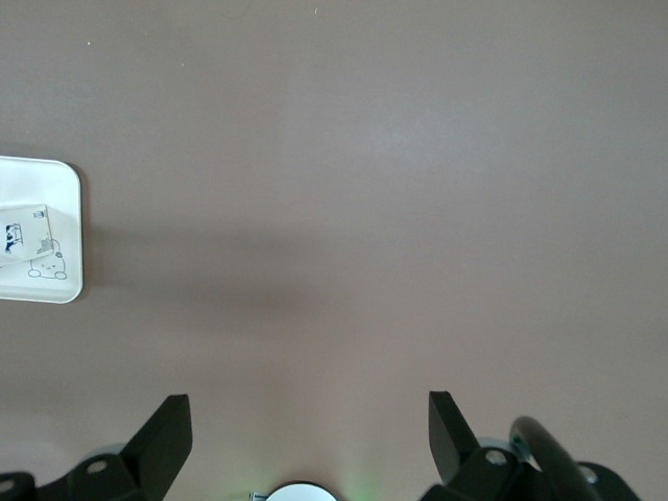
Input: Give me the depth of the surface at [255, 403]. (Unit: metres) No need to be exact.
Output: 0.67 m.
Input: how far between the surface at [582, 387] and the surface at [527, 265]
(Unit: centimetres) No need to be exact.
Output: My estimate is 24 cm.
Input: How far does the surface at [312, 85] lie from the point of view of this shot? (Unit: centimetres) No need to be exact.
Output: It's 58 cm away.
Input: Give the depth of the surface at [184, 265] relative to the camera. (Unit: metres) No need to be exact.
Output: 0.63 m from the camera.
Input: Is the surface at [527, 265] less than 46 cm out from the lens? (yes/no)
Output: No
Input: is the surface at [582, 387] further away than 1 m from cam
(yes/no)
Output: No
